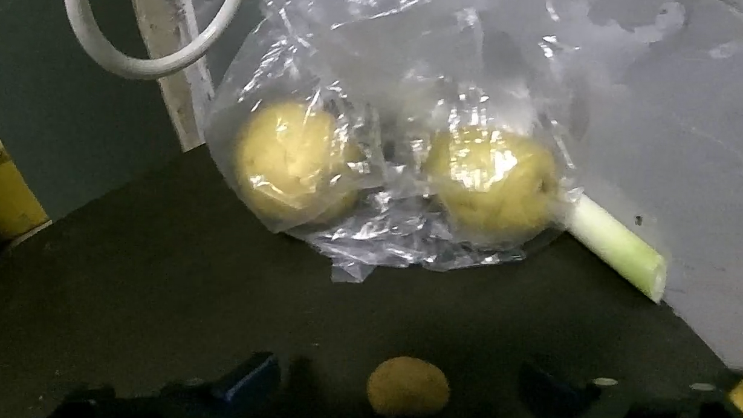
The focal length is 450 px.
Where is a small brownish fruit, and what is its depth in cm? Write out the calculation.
Position in the image: (408, 387)
Endpoints: (366, 388), (448, 385)
Apparent span = sqrt((448 - 366)**2 + (388 - 385)**2) = 82 px
Real span ~ 3.0 cm
Distance from the camera = focal length * real span / apparent span = 450 * 3.0 / 82 = 16.5 cm
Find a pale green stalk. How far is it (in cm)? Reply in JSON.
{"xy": [615, 246], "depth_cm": 20.1}
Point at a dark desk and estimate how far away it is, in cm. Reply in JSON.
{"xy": [123, 290], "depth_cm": 19.9}
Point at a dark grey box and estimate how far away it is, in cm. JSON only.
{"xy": [64, 89], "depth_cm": 64.9}
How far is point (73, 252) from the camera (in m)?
0.212
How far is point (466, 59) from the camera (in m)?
0.161
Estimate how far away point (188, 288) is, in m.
0.202
